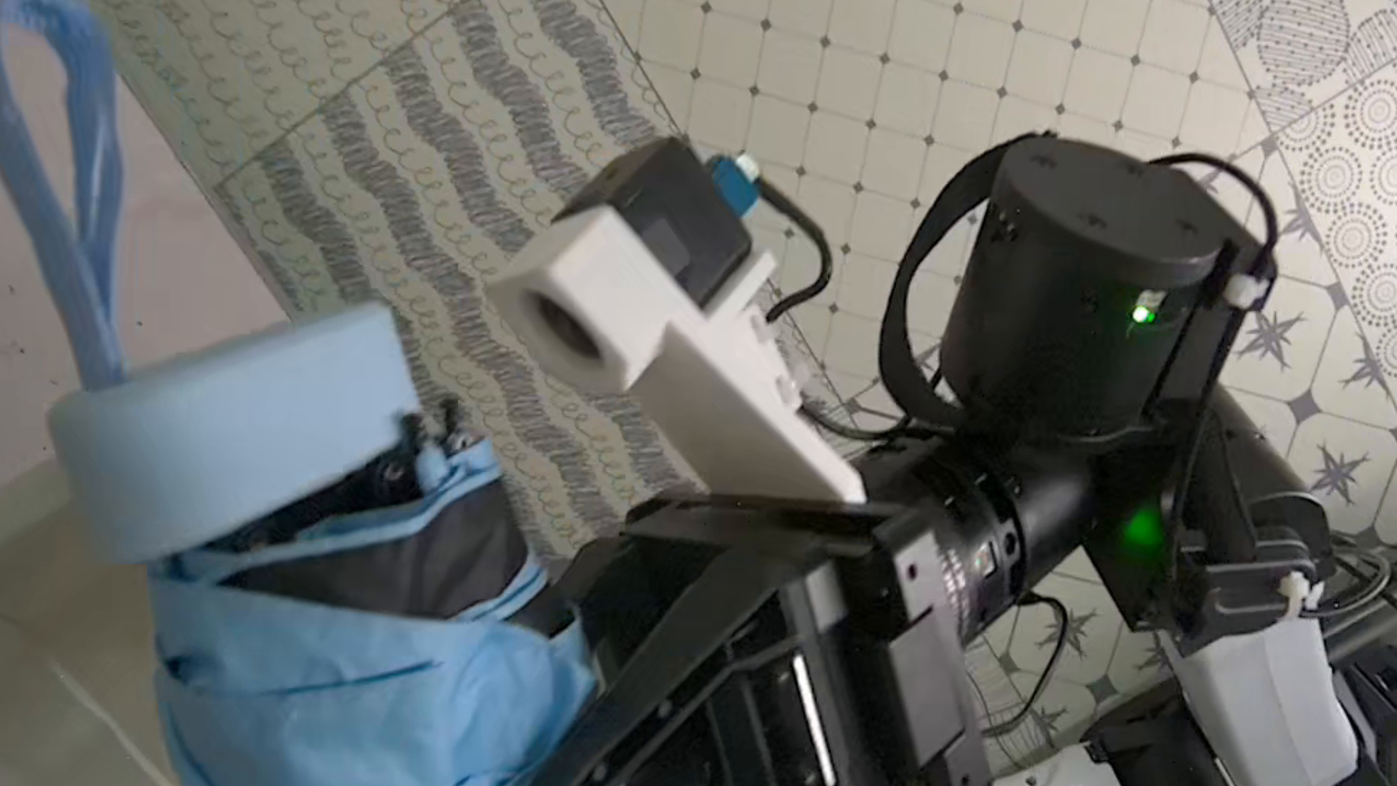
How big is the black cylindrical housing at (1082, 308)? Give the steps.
True span ~ 7.6 cm
Endpoints: (1040, 439), (1132, 157)
Apparent span = sqrt((1132 - 1040)**2 + (439 - 157)**2) = 297 px
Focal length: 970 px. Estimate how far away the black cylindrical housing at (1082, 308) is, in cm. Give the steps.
Depth = focal length * true span / apparent span = 970 * 7.6 / 297 = 24.8 cm
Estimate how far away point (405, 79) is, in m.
0.658
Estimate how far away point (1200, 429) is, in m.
0.273
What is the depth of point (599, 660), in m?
0.227
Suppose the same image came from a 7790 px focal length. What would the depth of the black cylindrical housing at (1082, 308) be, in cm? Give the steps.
Depth = focal length * true span / apparent span = 7790 * 7.6 / 297 = 199.3 cm
